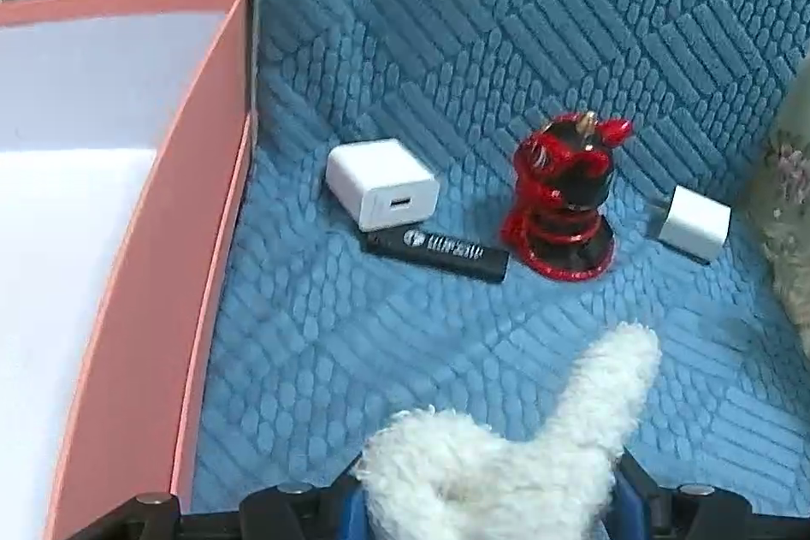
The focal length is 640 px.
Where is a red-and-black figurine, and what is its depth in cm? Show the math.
Pixel: (566, 201)
Edge pixels: (552, 279), (576, 112)
Size in pixels = √((576 - 552)² + (279 - 112)²) = 169 px
True size ≈ 9.9 cm
Depth = focal length × true size / size in pixels = 640 × 9.9 / 169 = 37.5 cm
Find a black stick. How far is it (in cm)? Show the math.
Pixel: (439, 252)
Edge pixels: (361, 232), (506, 268)
Size in pixels = √((506 - 361)² + (268 - 232)²) = 149 px
True size ≈ 8.6 cm
Depth = focal length × true size / size in pixels = 640 × 8.6 / 149 = 36.9 cm
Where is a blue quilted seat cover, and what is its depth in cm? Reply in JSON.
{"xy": [499, 31], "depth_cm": 35.8}
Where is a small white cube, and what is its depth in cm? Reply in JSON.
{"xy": [692, 224], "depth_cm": 41.0}
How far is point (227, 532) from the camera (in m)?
0.093
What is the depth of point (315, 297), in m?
0.327
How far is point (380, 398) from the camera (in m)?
0.300
